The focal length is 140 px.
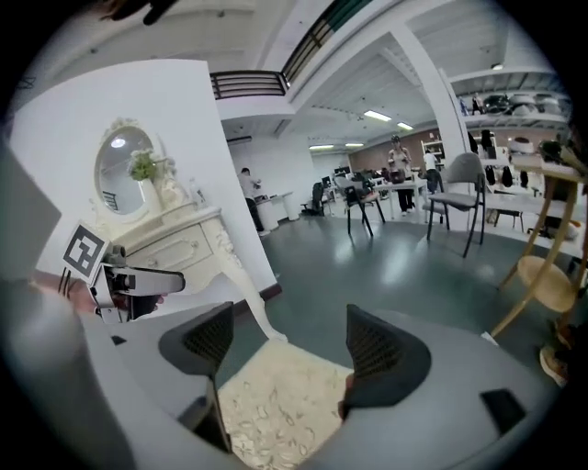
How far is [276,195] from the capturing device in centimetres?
340.0

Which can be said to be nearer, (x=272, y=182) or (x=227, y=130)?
(x=227, y=130)

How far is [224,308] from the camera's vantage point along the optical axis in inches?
2.82

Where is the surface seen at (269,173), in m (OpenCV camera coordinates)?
(-0.573, -1.733, 3.541)

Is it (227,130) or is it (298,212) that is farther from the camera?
(298,212)

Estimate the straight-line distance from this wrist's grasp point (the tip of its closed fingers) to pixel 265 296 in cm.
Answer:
102.9

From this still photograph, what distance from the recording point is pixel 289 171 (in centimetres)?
382.9

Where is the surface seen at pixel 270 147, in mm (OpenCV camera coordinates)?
(-567, -2514, 3479)

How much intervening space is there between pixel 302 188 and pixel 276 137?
67.73 inches

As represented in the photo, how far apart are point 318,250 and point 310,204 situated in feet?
8.445

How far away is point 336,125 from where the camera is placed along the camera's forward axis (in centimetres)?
357.9

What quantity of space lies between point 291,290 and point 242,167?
3.264 meters

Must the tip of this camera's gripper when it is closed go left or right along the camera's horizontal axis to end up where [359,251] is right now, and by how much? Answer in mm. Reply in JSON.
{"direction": "right", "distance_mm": 703}

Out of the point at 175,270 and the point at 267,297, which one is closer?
the point at 175,270

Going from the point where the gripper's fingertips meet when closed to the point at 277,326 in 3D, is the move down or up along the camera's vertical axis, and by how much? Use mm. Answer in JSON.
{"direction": "down", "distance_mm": 504}

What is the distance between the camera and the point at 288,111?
230.6 centimetres

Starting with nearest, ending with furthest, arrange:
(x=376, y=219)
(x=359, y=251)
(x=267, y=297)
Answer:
(x=267, y=297), (x=359, y=251), (x=376, y=219)

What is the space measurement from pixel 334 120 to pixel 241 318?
488.4 cm

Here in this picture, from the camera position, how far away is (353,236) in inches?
67.53

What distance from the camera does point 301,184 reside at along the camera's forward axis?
4.036 metres

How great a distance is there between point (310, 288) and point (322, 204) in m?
3.226

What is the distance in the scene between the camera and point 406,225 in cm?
149.8

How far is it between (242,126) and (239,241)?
10.466ft

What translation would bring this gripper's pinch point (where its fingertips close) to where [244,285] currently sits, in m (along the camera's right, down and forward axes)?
(-0.171, 0.132, 0.402)

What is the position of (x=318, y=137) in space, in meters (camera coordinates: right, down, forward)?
(0.986, -3.594, 4.328)

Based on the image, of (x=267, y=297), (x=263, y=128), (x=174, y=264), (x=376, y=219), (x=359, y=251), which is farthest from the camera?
(x=263, y=128)

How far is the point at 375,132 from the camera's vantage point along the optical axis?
4301 millimetres
